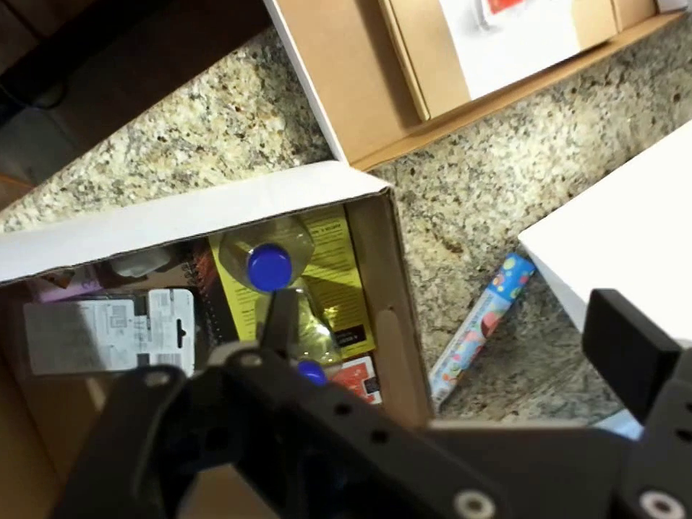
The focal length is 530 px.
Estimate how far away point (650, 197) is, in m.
0.51
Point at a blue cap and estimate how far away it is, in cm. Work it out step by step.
Location: (271, 261)
Opposite edges: (247, 268), (291, 268)
Apparent size = 291 - 247 = 44 px
Real size ~ 2.9 cm
Distance = focal length * real size / apparent size = 530 * 2.9 / 44 = 34.9 cm
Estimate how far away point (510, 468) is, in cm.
8.7
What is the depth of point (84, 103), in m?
1.27
